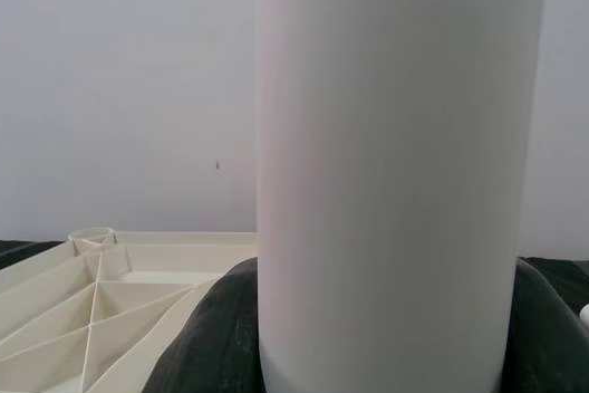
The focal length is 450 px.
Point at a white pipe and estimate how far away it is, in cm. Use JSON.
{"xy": [396, 65], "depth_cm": 5.4}
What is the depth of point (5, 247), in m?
0.61
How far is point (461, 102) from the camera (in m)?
0.06
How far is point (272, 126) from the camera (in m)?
0.06
